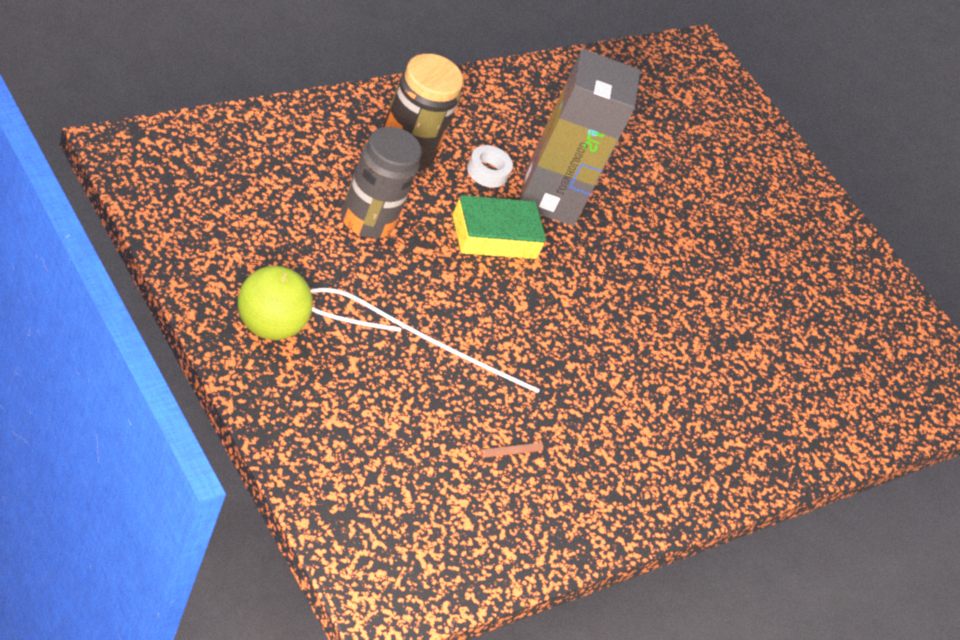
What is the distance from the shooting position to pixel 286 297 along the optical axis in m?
1.810

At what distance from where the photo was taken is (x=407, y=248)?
2006 millimetres

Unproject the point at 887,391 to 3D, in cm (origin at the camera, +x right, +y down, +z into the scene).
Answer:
(48.4, 8.5, 210.1)

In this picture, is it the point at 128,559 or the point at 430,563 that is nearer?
the point at 128,559

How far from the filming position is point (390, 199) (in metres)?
1.947

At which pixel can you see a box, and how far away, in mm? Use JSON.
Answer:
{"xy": [580, 136], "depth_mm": 2016}

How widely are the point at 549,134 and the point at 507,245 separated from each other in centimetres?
13.8

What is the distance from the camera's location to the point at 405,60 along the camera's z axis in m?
3.194

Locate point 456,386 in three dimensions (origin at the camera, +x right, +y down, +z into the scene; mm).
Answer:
(-25, 71, 1896)

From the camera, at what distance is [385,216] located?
1.967 meters

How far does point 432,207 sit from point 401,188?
0.420ft

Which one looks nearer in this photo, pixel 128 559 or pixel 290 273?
pixel 128 559

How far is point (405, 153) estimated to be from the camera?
6.308 feet

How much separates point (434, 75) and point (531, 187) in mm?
180

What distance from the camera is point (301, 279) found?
1836mm

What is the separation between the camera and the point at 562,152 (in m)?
2.037

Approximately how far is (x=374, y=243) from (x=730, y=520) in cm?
50.1

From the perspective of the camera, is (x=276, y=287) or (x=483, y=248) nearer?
(x=276, y=287)
